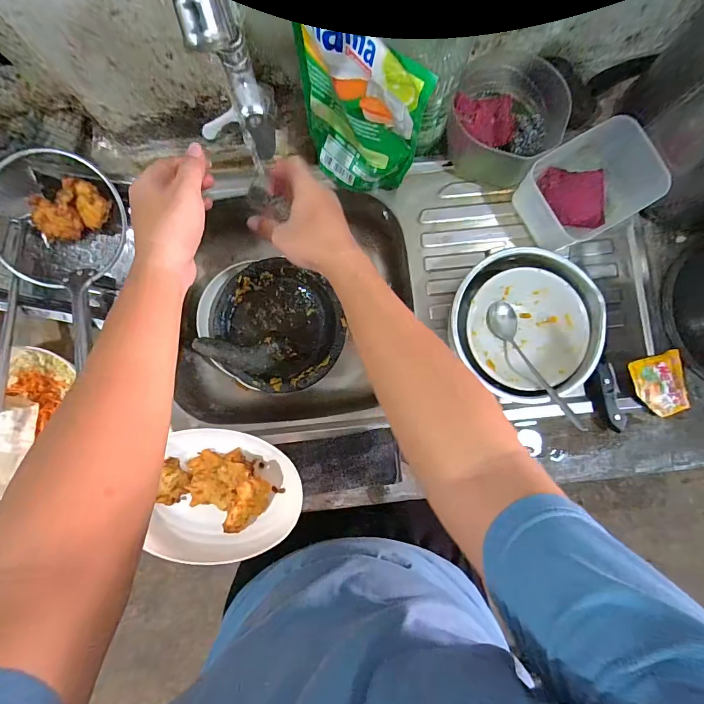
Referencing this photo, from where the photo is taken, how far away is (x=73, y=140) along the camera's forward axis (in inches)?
22.08

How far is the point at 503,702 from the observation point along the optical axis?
0.191 metres

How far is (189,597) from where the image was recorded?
4.269 ft

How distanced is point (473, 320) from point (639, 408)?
0.269 metres

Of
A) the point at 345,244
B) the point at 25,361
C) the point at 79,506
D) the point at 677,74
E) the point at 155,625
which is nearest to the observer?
the point at 79,506

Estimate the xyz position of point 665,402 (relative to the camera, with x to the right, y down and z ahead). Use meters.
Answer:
(0.433, 0.070, 0.542)

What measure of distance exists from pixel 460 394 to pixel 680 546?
5.234 ft

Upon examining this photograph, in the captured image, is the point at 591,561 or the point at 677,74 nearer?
the point at 591,561

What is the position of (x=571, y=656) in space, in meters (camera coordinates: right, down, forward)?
(0.109, 0.150, 0.194)

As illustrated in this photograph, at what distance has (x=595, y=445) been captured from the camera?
544mm

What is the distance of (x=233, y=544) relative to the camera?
490 mm

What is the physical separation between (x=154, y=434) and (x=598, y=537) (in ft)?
1.022

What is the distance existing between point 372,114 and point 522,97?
255 mm

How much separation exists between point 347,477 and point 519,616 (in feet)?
1.041

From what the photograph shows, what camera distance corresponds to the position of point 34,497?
9.74 inches

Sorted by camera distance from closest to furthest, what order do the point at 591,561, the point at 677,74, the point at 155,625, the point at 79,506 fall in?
1. the point at 591,561
2. the point at 79,506
3. the point at 677,74
4. the point at 155,625

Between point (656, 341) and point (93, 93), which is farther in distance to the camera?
point (656, 341)

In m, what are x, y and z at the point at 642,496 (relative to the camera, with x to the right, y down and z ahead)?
(0.961, 0.478, 1.300)

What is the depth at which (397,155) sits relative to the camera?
1.654 ft

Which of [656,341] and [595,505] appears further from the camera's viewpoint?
[595,505]

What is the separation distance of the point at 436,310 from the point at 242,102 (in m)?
0.350

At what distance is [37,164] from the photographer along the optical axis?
0.550 m

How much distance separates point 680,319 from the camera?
55.8 centimetres
